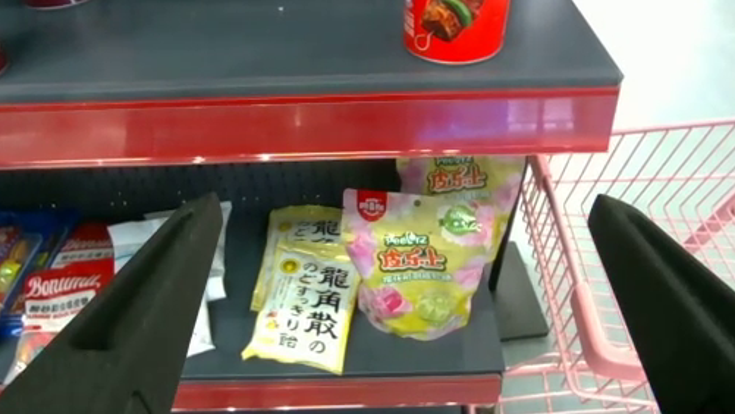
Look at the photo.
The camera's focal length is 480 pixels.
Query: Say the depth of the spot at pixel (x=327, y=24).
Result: It's 36.2 cm away.
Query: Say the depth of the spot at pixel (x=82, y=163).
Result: It's 31.1 cm away.
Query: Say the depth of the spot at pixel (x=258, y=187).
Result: It's 76.0 cm away.
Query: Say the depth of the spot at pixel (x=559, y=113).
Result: It's 30.2 cm away.
